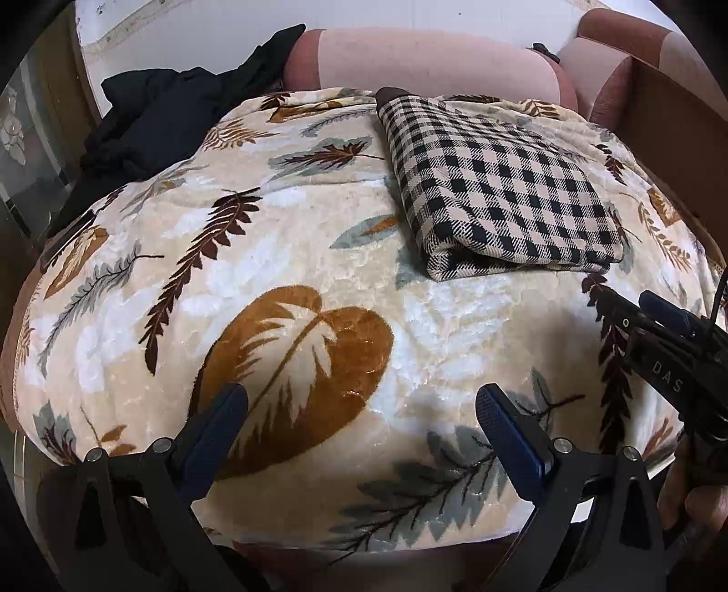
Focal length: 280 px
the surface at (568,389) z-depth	6 inches.
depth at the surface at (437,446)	6 inches.
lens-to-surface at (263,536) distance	4 inches.
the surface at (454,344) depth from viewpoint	7 inches.
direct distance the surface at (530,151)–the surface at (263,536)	16 inches.
